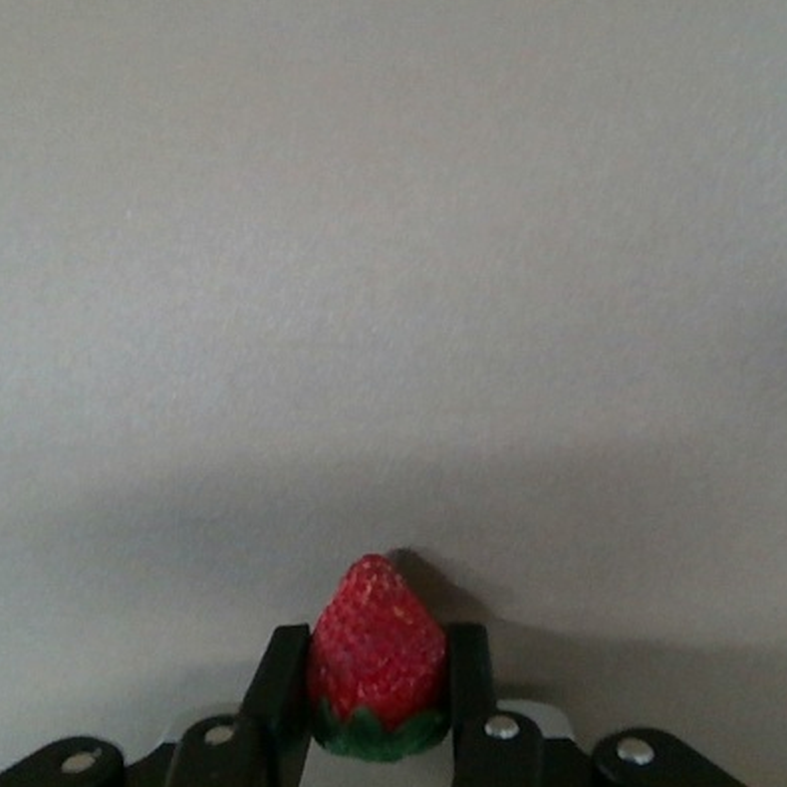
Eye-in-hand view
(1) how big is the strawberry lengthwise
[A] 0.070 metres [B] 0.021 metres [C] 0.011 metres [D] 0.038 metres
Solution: [D]
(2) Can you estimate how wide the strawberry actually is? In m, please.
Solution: 0.026 metres
